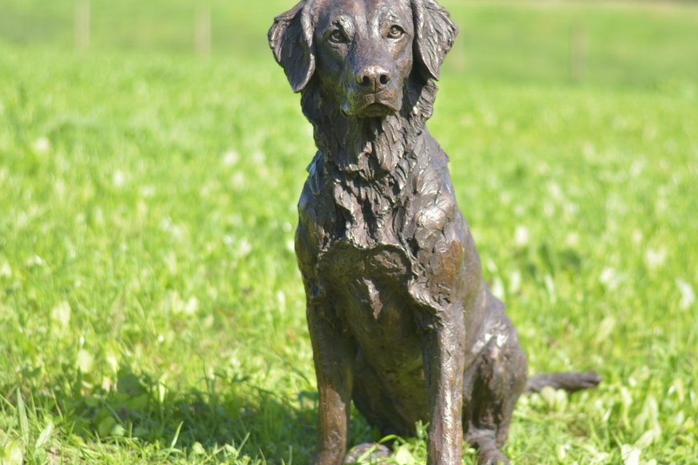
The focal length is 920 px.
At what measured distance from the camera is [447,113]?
12.8m

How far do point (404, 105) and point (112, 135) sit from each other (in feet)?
19.4

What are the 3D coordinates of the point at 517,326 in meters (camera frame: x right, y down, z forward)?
(1.00, 0.56, 5.41)

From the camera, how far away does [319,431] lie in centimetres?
365

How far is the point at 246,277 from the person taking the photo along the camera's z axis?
565cm

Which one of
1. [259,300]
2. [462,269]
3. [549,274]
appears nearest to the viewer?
[462,269]

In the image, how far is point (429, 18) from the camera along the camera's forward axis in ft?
10.3

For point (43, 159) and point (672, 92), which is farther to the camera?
point (672, 92)

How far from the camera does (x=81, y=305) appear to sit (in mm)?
4931

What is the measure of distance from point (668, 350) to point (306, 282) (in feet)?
8.57

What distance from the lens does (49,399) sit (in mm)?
4028

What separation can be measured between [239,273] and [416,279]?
2.54 m

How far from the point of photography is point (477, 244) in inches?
265

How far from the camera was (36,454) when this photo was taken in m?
3.49

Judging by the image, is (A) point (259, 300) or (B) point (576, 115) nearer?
(A) point (259, 300)

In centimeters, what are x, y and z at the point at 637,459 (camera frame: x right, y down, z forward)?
(123, 97, 388)

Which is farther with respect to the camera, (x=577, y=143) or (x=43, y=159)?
(x=577, y=143)

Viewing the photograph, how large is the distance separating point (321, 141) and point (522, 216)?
4.59m

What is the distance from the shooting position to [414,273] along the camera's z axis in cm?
331

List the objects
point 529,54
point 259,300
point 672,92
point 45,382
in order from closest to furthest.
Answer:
point 45,382
point 259,300
point 672,92
point 529,54

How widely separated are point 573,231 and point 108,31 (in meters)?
27.9

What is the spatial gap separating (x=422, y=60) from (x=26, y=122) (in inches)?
254

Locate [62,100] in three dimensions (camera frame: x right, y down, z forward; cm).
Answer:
(-322, -149, 1052)
